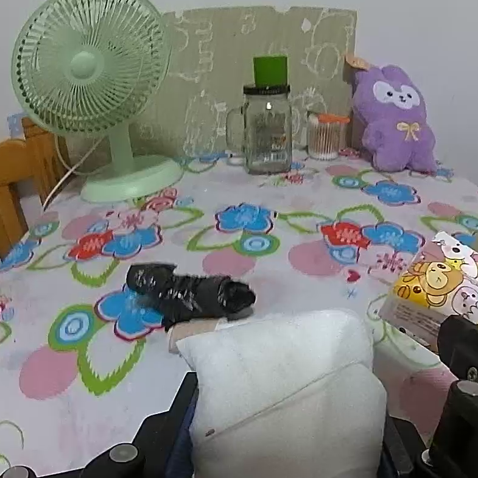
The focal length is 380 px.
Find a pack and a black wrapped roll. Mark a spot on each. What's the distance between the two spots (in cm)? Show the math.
Pack: at (474, 300), depth ≈ 13.0 cm
Black wrapped roll: at (190, 291), depth ≈ 29.1 cm
Offset across the image ≈ 14.3 cm
Depth offset = 29.1 - 13.0 = 16.1 cm
Distance = √(offset across the image² + depth offset²) = √(14.3² + 16.1²) = 21.5 cm
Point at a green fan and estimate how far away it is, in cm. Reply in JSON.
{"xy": [90, 69], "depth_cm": 36.2}
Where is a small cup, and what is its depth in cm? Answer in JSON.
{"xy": [327, 139], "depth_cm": 62.2}
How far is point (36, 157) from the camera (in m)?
0.57
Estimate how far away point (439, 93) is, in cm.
66.5
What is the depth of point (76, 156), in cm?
63.5
